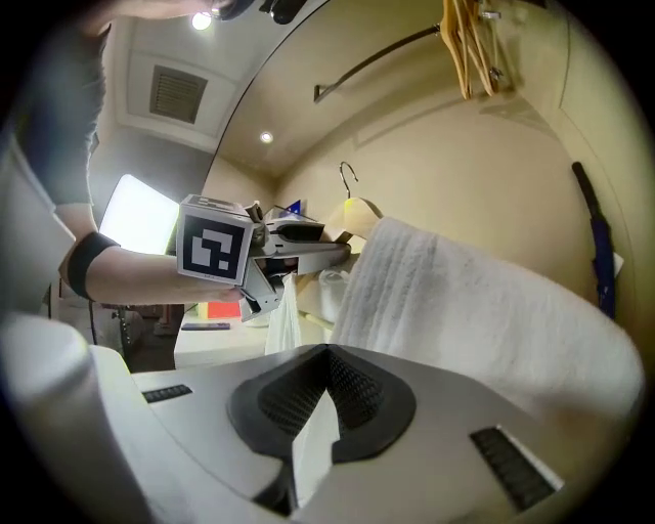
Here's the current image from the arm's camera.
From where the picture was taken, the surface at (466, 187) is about fourteen inches away.
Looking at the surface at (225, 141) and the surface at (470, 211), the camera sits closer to the surface at (470, 211).
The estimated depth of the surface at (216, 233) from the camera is four inches.
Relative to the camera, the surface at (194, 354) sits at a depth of nine inches.
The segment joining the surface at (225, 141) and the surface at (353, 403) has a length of fifty-five inches.
